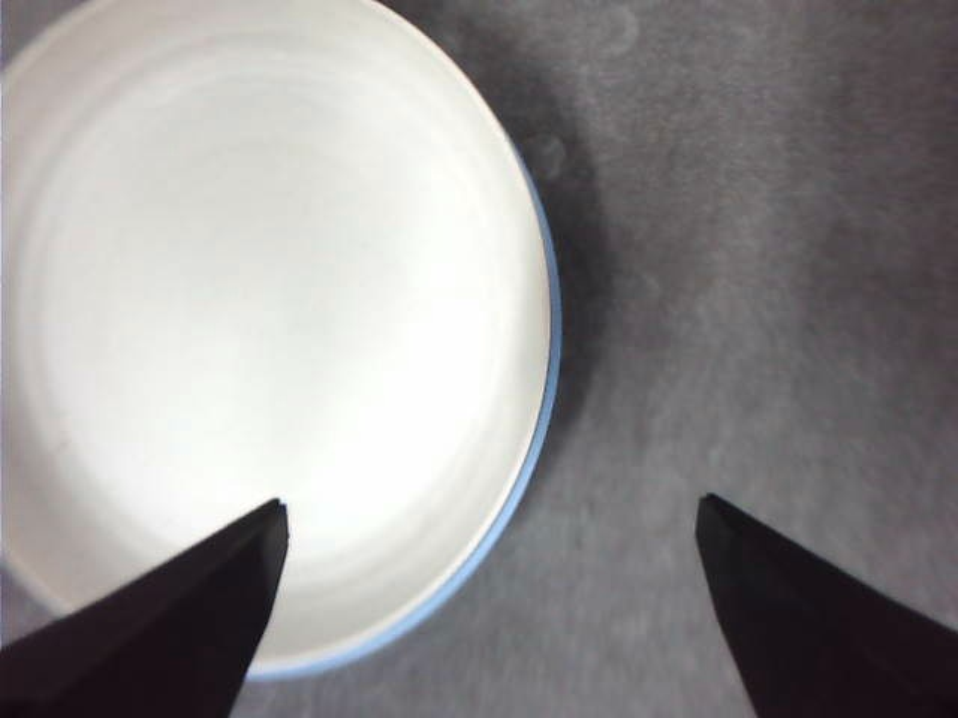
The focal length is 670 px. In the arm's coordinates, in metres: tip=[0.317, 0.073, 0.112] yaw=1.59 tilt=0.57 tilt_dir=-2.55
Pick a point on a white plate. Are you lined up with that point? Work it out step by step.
White plate: pixel (280, 287)
Where the gripper would land: (584, 484)
Gap right in the image ≈ -0.103 m
Gap up in the image ≈ 0.063 m
Image right, in the arm's axes = (cos(yaw), sin(yaw)) = (cos(1.59), sin(1.59)) = (-0.019, 1.000)
Image up, in the arm's axes = (-sin(yaw), cos(yaw)) = (-1.000, -0.019)
Move = gap right · image right + gap up · image up = -0.103 · (-0.019, 1.000) + 0.063 · (-1.000, -0.019) = (-0.061, -0.104) m
New position = tip + move = (0.317, 0.073) + (-0.061, -0.104) = (0.256, -0.031) m
Distance to move = √((-0.061)² + (-0.104)²) = 0.121 m
Lined up (within 0.02 m)? 0.121 ≥ 0.02, so no
